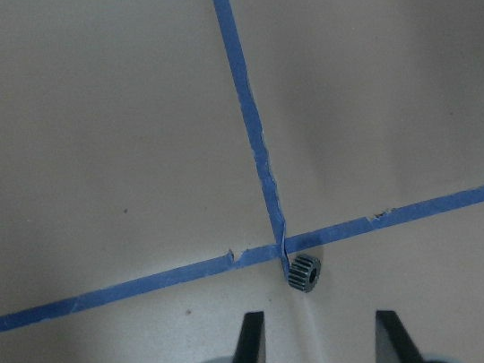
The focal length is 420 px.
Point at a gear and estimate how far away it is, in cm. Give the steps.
Position in the image: (306, 266)
Opposite edges: (300, 289), (308, 255)
Apparent size = sqrt((308 - 300)^2 + (289 - 255)^2) = 35 px
True size ≈ 2.1 cm
Distance = focal length * true size / apparent size = 420 * 2.1 / 35 = 25.2 cm
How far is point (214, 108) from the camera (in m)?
0.264
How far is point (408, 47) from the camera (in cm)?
26.3
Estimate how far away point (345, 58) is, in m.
0.263
